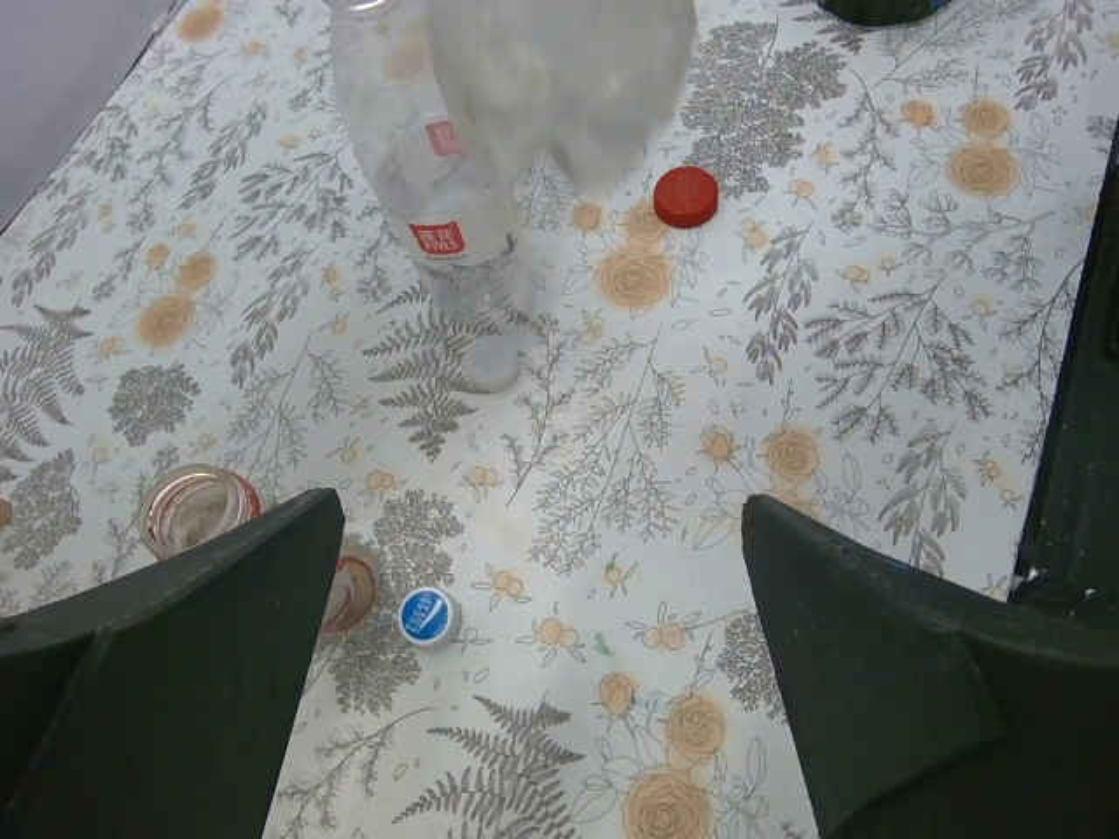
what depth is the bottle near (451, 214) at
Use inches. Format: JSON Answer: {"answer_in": 13}
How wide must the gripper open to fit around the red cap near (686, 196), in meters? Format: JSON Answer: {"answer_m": 0.04}
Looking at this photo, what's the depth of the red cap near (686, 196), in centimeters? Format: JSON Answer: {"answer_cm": 42}
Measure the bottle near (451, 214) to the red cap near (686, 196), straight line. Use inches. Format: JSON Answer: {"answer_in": 7}
